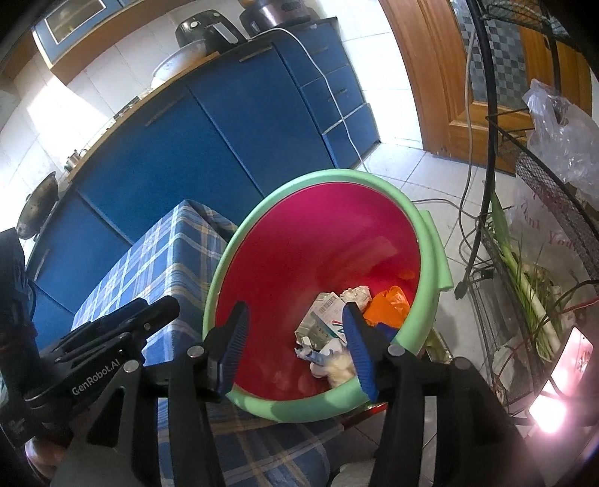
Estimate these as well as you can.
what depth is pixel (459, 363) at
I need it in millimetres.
That's 63 mm.

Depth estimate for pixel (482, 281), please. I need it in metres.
Approximately 0.513 m.

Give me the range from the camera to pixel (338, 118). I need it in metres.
It's roughly 0.951 m from the lens.

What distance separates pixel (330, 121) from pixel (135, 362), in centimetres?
Somewhere around 109.0 cm.

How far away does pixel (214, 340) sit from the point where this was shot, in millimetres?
Depth: 82 mm.

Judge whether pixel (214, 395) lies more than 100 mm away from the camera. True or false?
False

